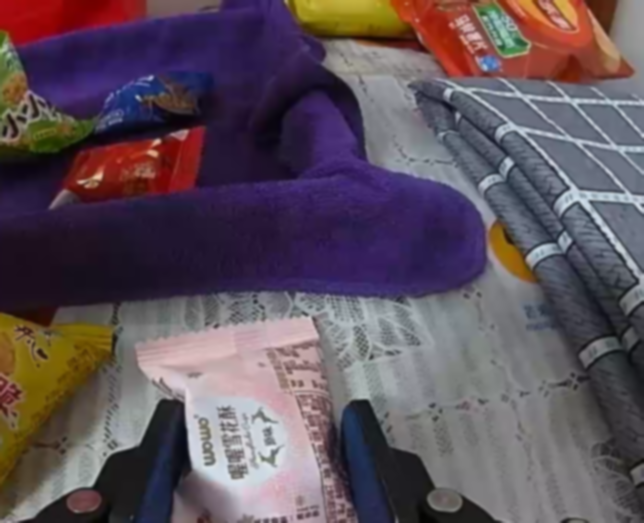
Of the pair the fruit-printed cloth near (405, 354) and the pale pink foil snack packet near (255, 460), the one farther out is the fruit-printed cloth.
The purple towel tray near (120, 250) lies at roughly 13 centimetres from the camera.
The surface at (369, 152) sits 22 centimetres from the camera.
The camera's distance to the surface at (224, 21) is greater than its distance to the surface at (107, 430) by 15 centimetres.
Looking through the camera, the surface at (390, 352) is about 14 centimetres away.
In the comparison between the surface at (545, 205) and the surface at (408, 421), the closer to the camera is the surface at (408, 421).
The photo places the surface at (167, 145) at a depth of 17 centimetres.
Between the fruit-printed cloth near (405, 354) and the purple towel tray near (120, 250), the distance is 9 centimetres.
